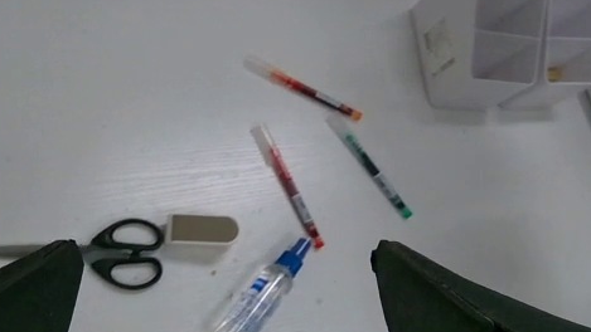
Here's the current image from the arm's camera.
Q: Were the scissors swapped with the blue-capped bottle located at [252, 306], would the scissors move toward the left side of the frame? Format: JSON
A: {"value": "no"}
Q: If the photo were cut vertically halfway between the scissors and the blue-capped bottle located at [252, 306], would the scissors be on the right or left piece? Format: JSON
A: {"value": "left"}
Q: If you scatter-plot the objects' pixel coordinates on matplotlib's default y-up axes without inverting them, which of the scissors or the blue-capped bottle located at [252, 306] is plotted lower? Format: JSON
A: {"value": "the scissors"}
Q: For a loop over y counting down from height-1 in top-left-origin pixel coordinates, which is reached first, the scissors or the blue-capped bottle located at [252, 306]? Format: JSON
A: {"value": "the blue-capped bottle"}
